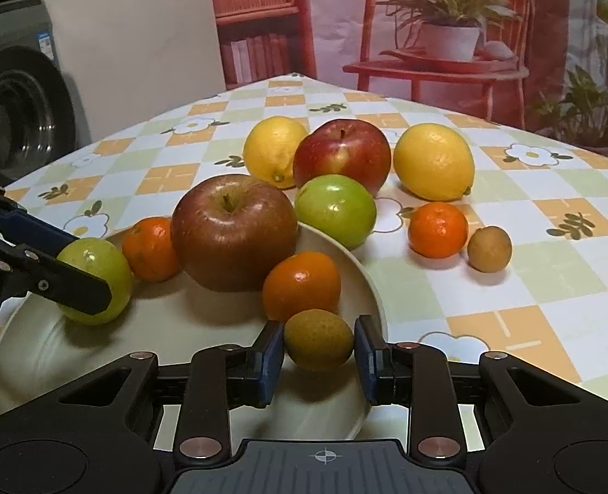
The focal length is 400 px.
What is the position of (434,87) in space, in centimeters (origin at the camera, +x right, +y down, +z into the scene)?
(30.4, -37.6, 86.8)

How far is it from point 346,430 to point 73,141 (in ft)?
4.327

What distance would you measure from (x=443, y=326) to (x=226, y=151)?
0.959 feet

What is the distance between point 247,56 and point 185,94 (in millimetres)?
422

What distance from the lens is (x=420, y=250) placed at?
0.774 feet

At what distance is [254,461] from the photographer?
5.5 cm

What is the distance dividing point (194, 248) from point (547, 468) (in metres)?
0.169

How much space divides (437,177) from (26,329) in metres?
0.276

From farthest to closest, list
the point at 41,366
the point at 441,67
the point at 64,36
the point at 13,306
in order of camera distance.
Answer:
the point at 64,36
the point at 441,67
the point at 13,306
the point at 41,366

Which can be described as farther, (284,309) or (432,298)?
(432,298)

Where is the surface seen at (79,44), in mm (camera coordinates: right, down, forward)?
(-744, -651, 1059)

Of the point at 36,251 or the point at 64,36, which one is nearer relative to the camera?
the point at 36,251

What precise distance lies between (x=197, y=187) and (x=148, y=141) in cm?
30.2

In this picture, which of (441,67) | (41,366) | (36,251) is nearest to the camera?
(36,251)

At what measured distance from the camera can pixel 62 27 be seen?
40.00 inches

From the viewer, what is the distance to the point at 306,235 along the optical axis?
219 millimetres

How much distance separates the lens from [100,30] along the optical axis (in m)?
1.040

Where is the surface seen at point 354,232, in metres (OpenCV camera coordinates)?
(0.029, -0.008, 0.229)

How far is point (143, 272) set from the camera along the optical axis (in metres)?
0.219

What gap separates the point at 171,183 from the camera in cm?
35.4

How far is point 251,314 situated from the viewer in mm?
206

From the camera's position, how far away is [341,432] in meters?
0.134

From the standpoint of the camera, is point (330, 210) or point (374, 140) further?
point (374, 140)
